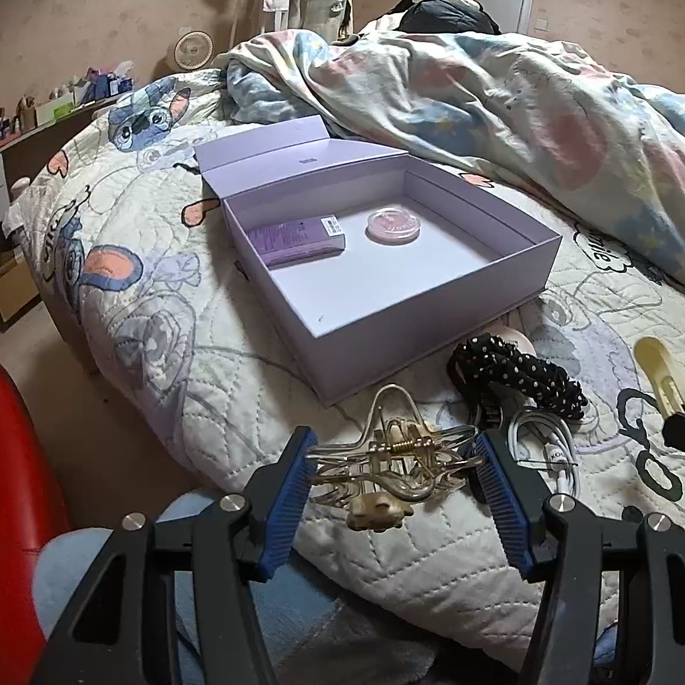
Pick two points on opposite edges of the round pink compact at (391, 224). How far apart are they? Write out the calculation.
Physical span ≈ 5.3 cm
Endpoints: (367, 224), (420, 224)
Span in pixels = 420 - 367 = 53 px
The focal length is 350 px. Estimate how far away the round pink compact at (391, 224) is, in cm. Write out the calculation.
Distance from the camera = focal length × physical span / span in pixels = 350 × 5.3 / 53 = 35.0 cm
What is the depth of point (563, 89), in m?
0.380
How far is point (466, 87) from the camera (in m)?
0.476
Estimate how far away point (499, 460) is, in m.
0.097
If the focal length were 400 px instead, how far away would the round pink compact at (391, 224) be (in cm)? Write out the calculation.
Distance from the camera = focal length × physical span / span in pixels = 400 × 5.3 / 53 = 40.0 cm
